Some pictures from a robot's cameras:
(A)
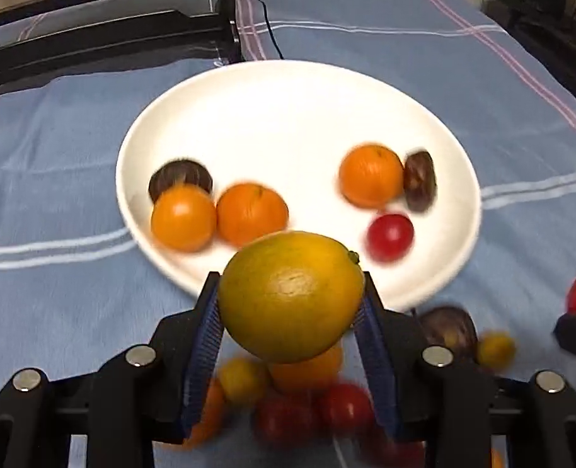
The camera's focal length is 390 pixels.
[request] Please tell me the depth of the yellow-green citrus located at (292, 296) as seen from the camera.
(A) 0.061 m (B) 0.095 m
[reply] (B)
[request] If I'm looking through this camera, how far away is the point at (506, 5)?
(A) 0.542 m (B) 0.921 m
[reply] (B)
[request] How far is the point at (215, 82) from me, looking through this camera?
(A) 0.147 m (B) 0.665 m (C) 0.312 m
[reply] (C)
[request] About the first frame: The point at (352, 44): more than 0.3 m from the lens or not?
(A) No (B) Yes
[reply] (B)
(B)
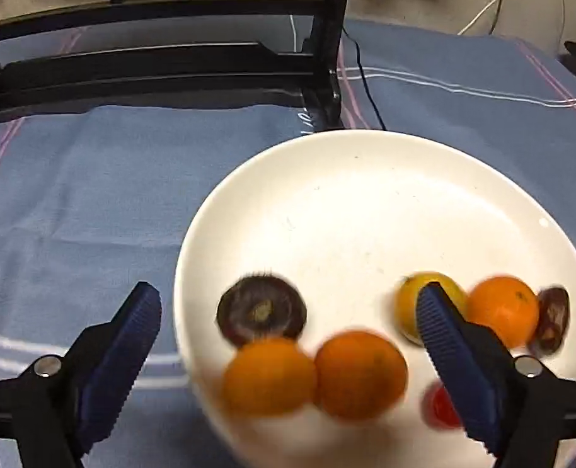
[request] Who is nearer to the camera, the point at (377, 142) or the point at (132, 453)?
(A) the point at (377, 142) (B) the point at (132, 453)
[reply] (B)
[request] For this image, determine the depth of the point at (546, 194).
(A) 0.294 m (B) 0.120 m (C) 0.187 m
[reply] (A)
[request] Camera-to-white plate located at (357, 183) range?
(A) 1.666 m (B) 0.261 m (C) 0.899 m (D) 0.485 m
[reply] (B)
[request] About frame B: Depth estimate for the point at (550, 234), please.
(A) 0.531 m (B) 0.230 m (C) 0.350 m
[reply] (B)
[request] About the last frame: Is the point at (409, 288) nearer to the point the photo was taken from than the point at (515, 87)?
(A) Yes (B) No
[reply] (A)
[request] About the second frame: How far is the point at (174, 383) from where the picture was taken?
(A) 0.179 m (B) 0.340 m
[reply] (A)
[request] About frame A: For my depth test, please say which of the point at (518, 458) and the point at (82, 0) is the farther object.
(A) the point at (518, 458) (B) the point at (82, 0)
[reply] (B)
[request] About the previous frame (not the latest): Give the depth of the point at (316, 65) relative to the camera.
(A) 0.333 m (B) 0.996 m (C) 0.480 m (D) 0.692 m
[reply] (A)
